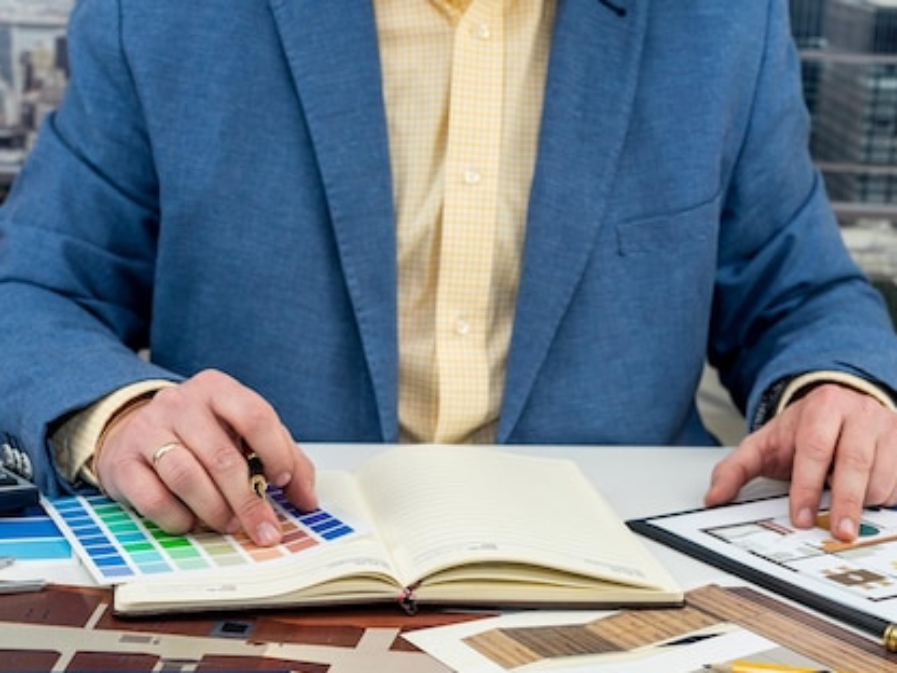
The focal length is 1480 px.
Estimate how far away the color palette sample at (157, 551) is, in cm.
89.6
